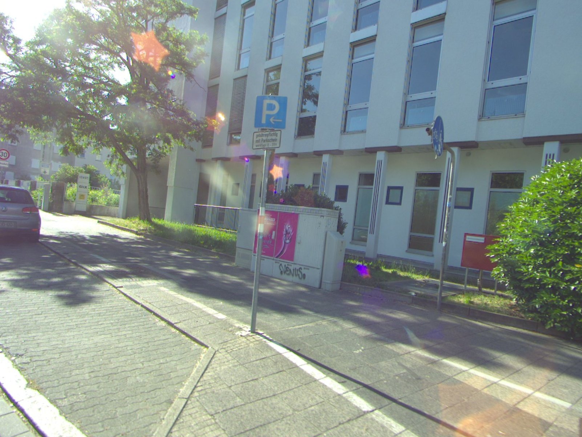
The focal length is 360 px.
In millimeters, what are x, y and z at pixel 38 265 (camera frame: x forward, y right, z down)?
(7549, -5179, 928)

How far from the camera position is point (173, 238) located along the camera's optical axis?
12918mm

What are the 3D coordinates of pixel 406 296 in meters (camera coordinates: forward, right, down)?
(6.82, 2.24, 1.45)

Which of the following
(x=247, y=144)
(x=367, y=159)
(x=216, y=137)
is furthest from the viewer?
(x=216, y=137)

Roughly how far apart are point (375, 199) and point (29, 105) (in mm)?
12839

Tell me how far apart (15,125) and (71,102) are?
2552mm

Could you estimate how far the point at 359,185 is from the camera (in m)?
14.2

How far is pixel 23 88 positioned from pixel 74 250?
7.50 m

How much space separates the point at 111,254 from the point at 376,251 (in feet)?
26.0

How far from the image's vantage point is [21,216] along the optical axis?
31.7 feet

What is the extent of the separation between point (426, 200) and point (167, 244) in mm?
8973

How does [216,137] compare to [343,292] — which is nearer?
[343,292]

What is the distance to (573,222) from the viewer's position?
5450 millimetres

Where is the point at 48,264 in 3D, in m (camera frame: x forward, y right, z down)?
(7.75, -5.11, 0.94)

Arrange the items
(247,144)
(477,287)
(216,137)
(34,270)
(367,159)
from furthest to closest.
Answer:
(216,137), (247,144), (367,159), (477,287), (34,270)

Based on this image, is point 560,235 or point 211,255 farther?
point 211,255

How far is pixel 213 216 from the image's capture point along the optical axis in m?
18.7

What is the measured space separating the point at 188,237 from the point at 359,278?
725 centimetres

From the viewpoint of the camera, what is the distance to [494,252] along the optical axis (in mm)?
7171

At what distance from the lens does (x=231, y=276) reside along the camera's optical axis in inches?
319

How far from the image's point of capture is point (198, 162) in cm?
2036

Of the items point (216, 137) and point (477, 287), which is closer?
point (477, 287)

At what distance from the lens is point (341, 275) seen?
7.51 m
